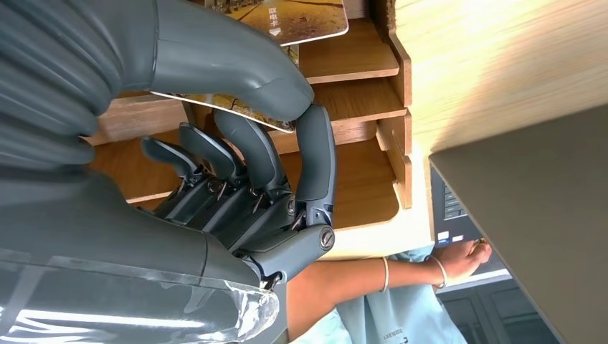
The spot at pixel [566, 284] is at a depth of 6.4 in.
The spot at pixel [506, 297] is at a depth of 121.7 in.
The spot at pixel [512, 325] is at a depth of 116.8 in.
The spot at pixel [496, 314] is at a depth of 119.0 in.
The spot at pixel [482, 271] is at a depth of 116.2 in.
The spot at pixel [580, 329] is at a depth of 5.5 in.
